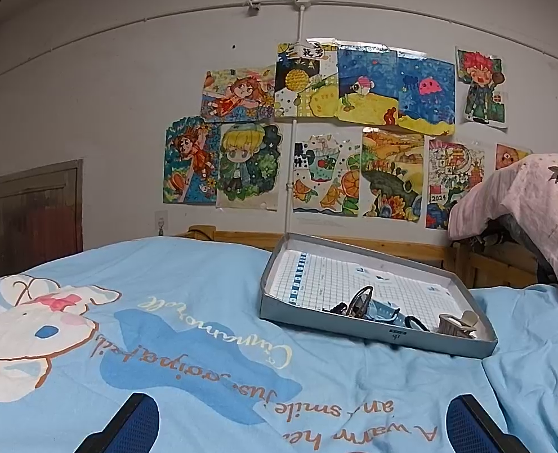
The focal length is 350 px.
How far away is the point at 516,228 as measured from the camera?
2.571 feet

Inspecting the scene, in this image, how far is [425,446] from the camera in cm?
20.5

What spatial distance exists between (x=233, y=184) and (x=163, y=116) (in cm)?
46.4

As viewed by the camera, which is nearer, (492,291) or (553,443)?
(553,443)

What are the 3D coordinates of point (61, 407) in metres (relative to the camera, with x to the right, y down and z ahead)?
(-0.159, 0.117, 0.186)

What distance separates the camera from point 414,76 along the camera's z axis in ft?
4.279

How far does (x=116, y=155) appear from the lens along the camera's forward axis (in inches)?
58.65

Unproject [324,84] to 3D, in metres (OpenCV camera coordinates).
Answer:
(0.176, -0.599, 1.356)

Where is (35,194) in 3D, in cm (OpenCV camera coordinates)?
(-133.7, -25.2, 157.3)

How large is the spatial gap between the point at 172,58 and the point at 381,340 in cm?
151.6

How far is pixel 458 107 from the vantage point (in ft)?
4.227

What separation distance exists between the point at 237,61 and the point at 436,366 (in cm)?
141.4

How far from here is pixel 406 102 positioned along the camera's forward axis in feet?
4.323

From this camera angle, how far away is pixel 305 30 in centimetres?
135.2

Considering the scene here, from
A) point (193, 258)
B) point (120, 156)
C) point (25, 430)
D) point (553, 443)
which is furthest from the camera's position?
point (120, 156)

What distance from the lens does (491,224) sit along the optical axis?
3.177 feet

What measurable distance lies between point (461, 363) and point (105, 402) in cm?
40.8

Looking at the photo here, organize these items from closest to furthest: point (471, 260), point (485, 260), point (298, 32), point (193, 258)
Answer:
point (193, 258)
point (485, 260)
point (471, 260)
point (298, 32)

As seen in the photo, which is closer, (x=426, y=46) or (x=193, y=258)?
(x=193, y=258)

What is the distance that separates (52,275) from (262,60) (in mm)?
1245

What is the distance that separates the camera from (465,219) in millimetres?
1124

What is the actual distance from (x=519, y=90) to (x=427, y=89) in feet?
1.564

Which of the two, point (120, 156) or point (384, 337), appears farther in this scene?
point (120, 156)
